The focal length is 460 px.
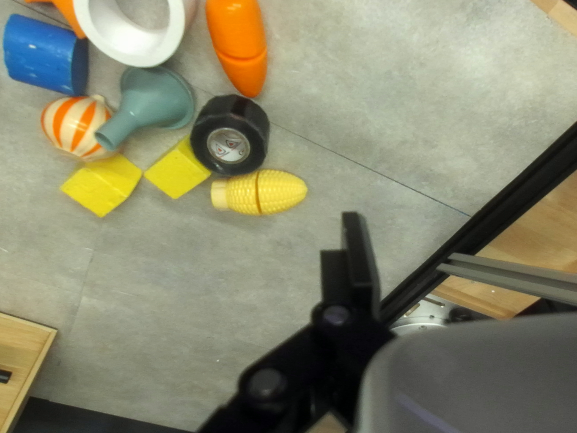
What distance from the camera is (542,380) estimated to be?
6.7 centimetres

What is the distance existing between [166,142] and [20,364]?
0.369 metres

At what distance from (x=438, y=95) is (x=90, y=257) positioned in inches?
15.17

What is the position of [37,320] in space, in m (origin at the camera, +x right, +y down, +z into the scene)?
(-0.314, 0.131, 0.599)

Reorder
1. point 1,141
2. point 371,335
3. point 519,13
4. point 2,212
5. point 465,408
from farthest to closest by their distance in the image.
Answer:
point 2,212
point 1,141
point 519,13
point 371,335
point 465,408

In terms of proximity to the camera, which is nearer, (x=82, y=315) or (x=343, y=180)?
(x=343, y=180)

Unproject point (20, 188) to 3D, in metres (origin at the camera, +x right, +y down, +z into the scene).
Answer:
(-0.245, -0.025, 0.441)

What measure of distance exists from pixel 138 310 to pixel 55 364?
0.216m

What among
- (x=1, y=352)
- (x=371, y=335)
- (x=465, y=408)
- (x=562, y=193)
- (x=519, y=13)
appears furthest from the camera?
(x=1, y=352)

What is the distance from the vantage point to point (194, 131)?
0.338 meters

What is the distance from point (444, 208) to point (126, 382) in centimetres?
54.9

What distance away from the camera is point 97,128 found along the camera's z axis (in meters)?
0.323

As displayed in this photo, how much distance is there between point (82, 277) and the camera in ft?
1.728

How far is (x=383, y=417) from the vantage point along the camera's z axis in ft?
0.221

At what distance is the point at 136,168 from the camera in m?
0.399

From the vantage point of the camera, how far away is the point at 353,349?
9.5 cm

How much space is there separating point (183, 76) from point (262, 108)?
0.061 meters

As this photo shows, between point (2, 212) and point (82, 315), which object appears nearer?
point (2, 212)

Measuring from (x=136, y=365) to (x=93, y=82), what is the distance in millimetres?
444

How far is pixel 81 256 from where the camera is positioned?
502 millimetres

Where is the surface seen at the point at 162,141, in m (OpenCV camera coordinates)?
(-0.102, -0.061, 0.382)

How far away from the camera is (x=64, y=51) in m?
0.311

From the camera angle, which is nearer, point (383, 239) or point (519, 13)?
point (519, 13)
